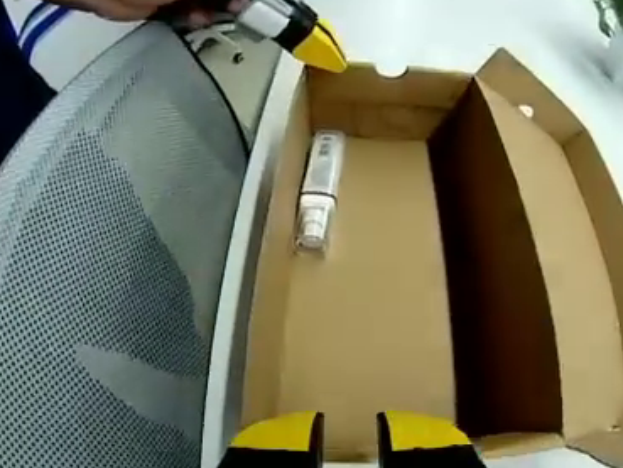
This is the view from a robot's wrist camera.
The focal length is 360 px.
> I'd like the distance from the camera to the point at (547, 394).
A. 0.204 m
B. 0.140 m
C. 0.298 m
B. 0.140 m
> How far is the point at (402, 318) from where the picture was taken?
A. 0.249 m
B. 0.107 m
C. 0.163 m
A. 0.249 m
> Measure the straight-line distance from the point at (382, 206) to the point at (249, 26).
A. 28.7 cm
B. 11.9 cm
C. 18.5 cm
C. 18.5 cm
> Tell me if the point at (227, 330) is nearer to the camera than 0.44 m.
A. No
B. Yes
B. Yes
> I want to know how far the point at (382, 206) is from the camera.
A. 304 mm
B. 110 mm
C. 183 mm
A. 304 mm
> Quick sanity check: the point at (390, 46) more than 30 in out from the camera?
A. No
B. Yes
A. No
